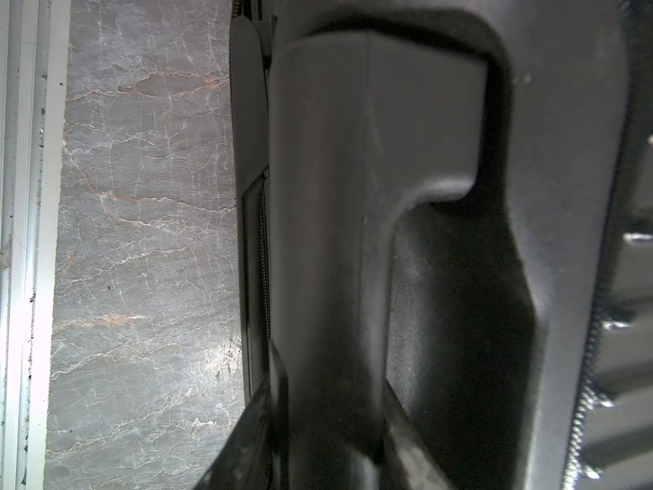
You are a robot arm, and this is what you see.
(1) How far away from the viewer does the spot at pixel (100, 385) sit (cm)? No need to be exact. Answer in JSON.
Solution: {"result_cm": 25}
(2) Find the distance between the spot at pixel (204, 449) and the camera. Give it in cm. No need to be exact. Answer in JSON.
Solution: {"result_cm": 28}
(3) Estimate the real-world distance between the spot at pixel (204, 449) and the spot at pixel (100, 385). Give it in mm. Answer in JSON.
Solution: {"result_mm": 115}
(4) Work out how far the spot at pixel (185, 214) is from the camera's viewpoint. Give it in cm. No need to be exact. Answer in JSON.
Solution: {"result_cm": 24}
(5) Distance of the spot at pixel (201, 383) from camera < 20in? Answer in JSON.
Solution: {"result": true}
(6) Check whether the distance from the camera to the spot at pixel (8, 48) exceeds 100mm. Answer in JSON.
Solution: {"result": true}
